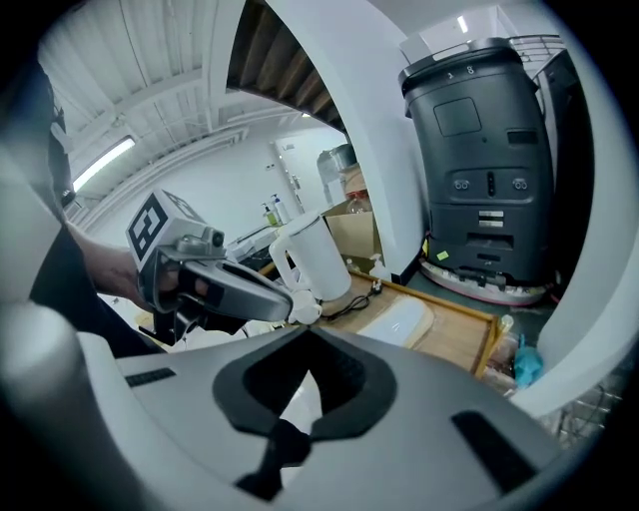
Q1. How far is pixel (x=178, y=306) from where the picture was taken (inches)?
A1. 4.9 inches

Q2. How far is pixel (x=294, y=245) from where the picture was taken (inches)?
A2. 15.1 inches

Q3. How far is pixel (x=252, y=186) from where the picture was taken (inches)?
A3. 99.1 inches

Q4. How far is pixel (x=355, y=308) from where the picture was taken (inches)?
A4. 15.3 inches

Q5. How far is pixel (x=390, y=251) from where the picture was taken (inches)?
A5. 28.9 inches

